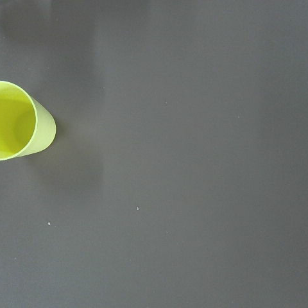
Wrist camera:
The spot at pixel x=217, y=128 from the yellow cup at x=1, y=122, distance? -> 9.8 inches.
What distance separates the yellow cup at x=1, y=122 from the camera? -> 13.3 inches.
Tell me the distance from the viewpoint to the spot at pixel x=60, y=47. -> 14.4 inches.
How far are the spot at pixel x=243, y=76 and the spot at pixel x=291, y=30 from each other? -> 3.3 inches.
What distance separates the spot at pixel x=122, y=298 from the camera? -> 14.1 inches.
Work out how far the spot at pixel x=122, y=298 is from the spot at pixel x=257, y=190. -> 8.1 inches.
